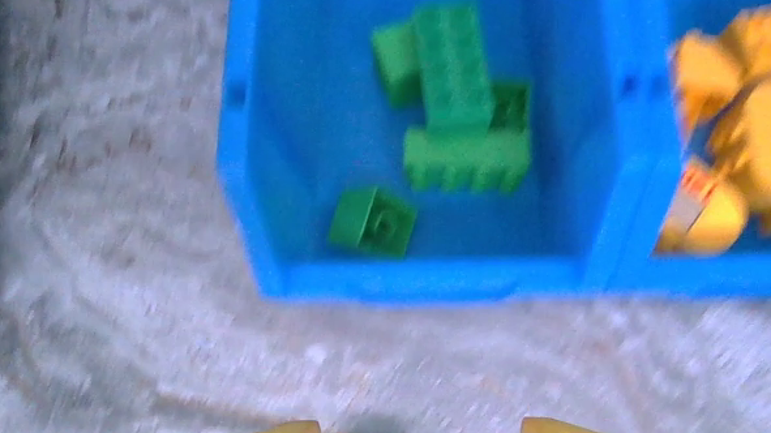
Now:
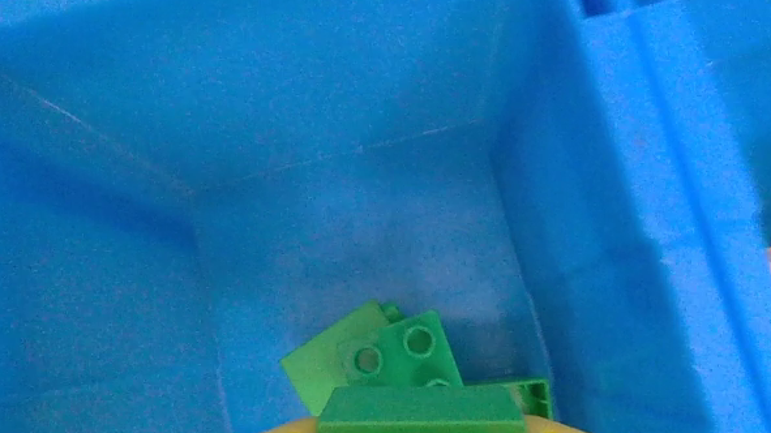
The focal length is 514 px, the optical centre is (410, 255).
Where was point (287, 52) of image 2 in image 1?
out of view
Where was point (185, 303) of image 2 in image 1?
[316, 3]
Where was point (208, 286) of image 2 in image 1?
[324, 12]
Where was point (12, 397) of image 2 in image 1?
out of view
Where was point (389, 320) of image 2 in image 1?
[441, 28]
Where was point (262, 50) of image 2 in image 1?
out of view
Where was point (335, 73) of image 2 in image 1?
out of view
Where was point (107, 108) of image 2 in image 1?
out of view
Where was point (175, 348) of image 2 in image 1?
[309, 13]
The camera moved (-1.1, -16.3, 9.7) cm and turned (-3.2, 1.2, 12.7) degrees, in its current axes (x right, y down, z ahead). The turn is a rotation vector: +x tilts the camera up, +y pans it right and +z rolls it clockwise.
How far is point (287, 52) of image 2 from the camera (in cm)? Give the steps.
Match in image 1: out of view, so can't triangulate
Depth ≈ 13.7 cm
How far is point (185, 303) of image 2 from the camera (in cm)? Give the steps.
Match in image 1: (316, 3)
Lens distortion: small
With the camera's turn undone = (316, 3) rotated by (3.2, -1.2, -12.7) degrees = (244, -6)
Disparity in y = -6 - 303 = -309 px
Pixels from centre = -6 - 255 = -261 px
Depth = (focal length · move down - pixels from centre · move ahead) / disparity = (514 · (-16.3) - (-261) · 9.7) / (-309) = (-8378.2 - (-2531.7)) / (-309) = -5846.5 / (-309) = 18.9 cm
